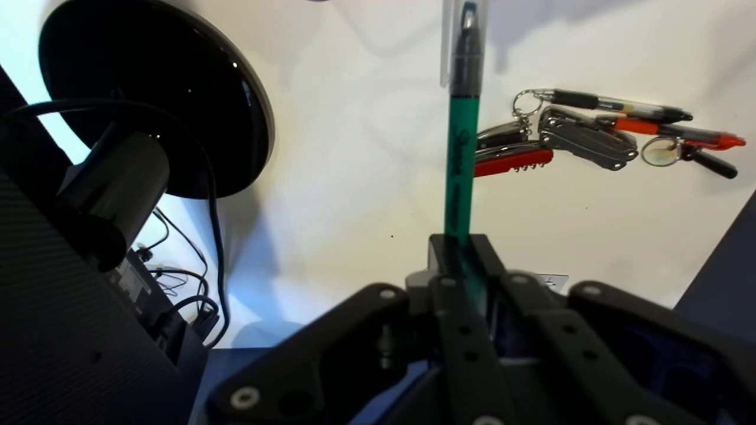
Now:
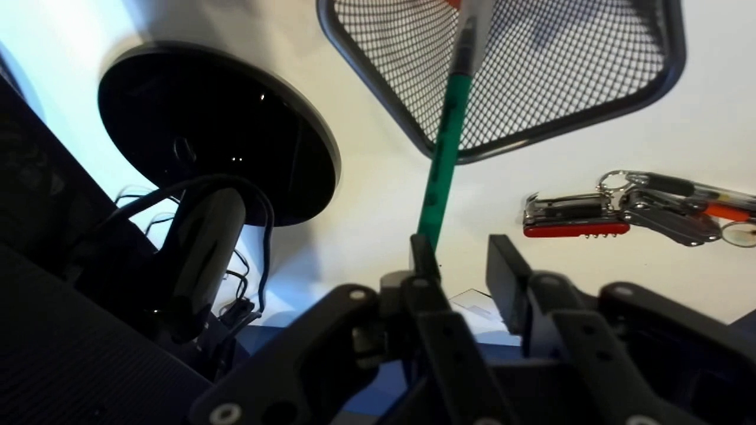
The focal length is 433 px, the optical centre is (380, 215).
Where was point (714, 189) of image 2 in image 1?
[618, 101]
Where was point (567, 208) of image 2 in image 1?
[490, 137]
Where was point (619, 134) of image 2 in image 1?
[515, 46]
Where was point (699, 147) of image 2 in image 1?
[588, 52]
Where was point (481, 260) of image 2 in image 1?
[429, 223]
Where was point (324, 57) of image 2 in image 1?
out of view
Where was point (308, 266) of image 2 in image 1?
[263, 253]
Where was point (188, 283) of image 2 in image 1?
[111, 199]
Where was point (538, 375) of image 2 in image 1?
on the gripper
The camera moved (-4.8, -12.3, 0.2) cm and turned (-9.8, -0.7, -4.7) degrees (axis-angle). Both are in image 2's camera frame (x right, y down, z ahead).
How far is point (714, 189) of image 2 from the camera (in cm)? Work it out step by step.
Match in image 1: (618, 101)
Lens distortion: small
With the camera's turn undone = (618, 101) rotated by (9.8, 0.7, 4.7) degrees = (652, 38)
Disparity in y = 38 - 189 = -151 px
Pixels from centre = 38 - 215 = -177 px
Depth = (focal length * move down - pixels from centre * move ahead) / disparity = (433 * (-12.3) - (-177) * 0.2) / (-151) = (-5325.9 - (-35.4)) / (-151) = -5290.5 / (-151) = 35.0 cm
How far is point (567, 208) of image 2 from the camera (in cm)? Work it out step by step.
Match in image 1: (490, 137)
Lens distortion: small
With the camera's turn undone = (490, 137) rotated by (9.8, 0.7, 4.7) degrees = (510, 67)
Disparity in y = 67 - 208 = -141 px
Pixels from centre = 67 - 215 = -148 px
Depth = (focal length * move down - pixels from centre * move ahead) / disparity = (433 * (-12.3) - (-148) * 0.2) / (-141) = (-5325.9 - (-29.6)) / (-141) = -5296.3 / (-141) = 37.6 cm
